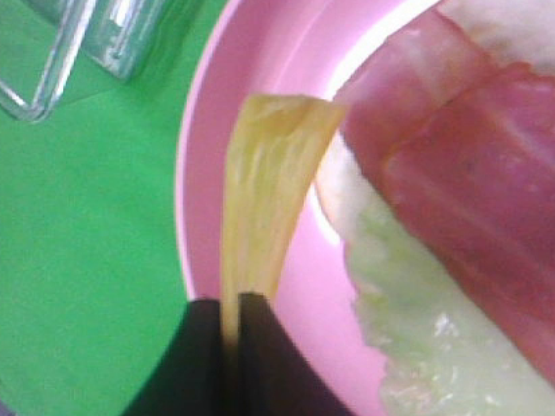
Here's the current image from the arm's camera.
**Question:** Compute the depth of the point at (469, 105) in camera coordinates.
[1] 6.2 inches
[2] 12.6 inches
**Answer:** 1

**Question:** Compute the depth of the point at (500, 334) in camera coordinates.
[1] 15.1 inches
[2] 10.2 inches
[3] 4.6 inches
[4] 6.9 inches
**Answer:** 4

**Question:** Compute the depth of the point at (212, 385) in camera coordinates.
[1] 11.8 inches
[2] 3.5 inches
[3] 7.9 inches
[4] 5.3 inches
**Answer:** 2

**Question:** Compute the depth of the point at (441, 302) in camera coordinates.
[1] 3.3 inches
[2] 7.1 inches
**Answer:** 2

